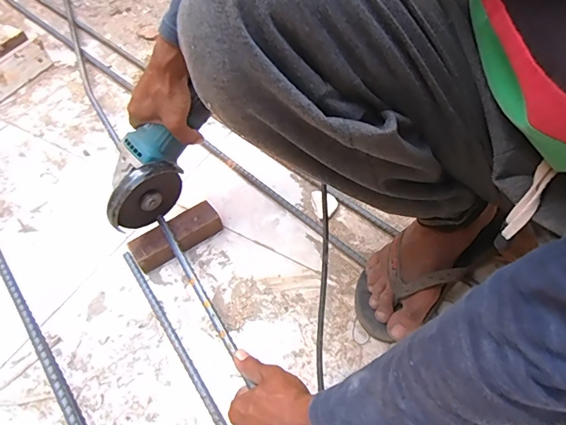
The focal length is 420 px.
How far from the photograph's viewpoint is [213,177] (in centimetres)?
70.0

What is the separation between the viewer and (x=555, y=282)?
19.5 cm

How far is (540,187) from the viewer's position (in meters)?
0.307

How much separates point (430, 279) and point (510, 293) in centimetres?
26.4

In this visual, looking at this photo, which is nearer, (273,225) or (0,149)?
(273,225)

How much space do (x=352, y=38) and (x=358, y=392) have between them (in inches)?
9.50

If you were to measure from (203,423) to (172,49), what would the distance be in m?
0.412

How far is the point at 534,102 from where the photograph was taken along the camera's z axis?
24.4 centimetres

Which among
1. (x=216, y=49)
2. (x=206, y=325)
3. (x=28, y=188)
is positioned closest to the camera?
(x=216, y=49)

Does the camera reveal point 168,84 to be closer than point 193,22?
No

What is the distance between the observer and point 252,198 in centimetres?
66.3

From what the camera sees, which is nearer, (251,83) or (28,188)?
(251,83)

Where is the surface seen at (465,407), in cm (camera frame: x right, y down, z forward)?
(10.1, 10.8, 23.0)

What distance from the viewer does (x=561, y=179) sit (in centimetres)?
30.0

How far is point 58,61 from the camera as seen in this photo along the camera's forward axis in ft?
3.108

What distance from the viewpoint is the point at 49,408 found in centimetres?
49.3

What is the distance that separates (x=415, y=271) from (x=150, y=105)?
1.232 ft

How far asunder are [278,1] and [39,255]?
0.570 meters

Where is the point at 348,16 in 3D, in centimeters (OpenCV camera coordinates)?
(3.8, -11.4, 24.4)

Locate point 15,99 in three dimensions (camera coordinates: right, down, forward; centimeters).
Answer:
(-55.1, -23.3, 88.3)

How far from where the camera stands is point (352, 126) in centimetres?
26.5

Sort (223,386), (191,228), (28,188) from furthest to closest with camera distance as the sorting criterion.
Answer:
1. (28,188)
2. (191,228)
3. (223,386)

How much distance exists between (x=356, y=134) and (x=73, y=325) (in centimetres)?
47.2
